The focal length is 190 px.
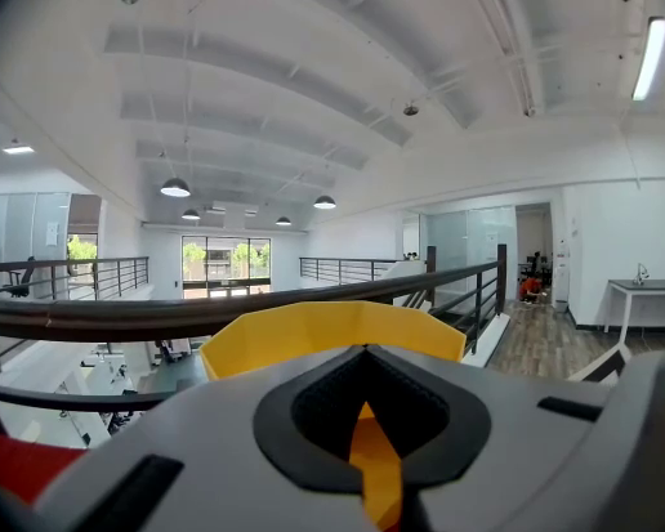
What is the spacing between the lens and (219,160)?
3.67 meters

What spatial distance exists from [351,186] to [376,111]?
2.23 meters

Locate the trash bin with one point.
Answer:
[330,331]

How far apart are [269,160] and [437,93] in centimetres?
365.2

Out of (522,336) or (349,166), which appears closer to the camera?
(522,336)

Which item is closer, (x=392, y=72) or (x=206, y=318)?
(x=206, y=318)

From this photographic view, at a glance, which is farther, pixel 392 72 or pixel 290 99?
pixel 290 99

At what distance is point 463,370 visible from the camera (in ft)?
0.22

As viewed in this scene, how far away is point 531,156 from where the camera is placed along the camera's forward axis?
1963mm

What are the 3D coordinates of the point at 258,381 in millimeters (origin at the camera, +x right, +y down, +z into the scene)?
(-31, 47, 72)

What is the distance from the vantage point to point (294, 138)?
3.56 meters

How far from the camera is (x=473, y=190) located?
9.410 feet

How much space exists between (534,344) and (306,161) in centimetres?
541.3

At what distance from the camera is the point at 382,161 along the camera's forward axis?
4145mm

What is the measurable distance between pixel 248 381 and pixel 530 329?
3.58 metres

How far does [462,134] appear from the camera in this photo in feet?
9.09

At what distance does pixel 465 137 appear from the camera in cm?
274.1

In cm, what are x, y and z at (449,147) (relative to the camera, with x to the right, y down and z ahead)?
(225.3, -236.0, 301.2)
